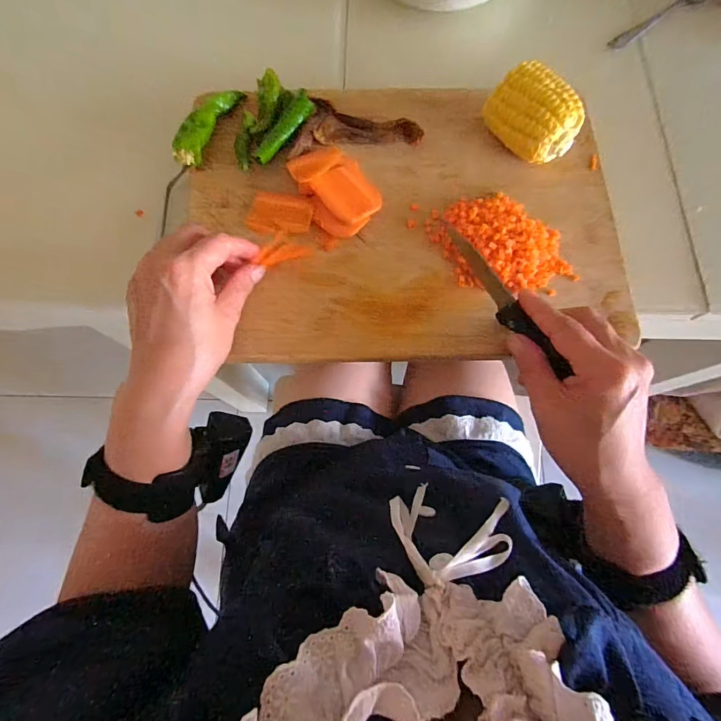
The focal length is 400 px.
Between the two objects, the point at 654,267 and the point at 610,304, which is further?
the point at 654,267

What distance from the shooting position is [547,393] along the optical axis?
9.85 inches

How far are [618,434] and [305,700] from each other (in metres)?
0.207

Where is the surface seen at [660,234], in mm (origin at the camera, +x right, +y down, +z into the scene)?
(272, -114, 361)

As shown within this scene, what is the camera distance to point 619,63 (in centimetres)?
40.5

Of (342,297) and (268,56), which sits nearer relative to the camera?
(342,297)

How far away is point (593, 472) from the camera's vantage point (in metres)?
0.235

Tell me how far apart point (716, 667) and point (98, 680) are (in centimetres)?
37.7

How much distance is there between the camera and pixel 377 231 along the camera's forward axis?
32.0cm

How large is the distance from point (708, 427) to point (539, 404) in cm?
102.8

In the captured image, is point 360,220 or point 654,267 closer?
point 360,220

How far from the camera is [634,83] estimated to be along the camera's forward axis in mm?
396

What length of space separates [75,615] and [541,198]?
1.478 feet

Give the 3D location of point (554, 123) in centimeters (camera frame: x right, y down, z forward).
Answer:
(14.5, -17.6, 29.7)

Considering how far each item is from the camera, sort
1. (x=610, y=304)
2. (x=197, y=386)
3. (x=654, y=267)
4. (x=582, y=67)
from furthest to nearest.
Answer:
(x=582, y=67), (x=654, y=267), (x=610, y=304), (x=197, y=386)

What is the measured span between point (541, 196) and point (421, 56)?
28.2 cm

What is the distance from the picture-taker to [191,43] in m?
0.738

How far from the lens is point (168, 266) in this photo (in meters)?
0.233

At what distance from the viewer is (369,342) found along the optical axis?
30.3 centimetres

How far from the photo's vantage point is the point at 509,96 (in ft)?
1.011

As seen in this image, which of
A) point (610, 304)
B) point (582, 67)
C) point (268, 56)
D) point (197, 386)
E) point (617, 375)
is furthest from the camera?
point (268, 56)

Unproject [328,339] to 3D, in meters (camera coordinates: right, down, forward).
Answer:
(-0.024, -0.016, 0.301)

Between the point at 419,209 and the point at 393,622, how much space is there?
0.922ft
